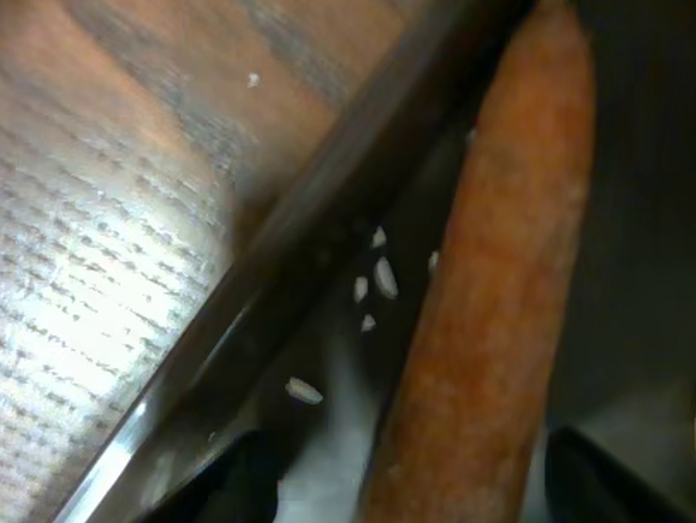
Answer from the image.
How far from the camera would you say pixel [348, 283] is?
Around 90 millimeters.
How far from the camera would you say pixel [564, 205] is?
Around 72 millimeters.
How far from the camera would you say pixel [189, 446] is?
Around 96 millimeters.
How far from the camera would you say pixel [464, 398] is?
Around 73 millimeters.
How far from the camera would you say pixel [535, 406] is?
Around 75 millimeters.
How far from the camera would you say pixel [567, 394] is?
Around 98 millimeters.
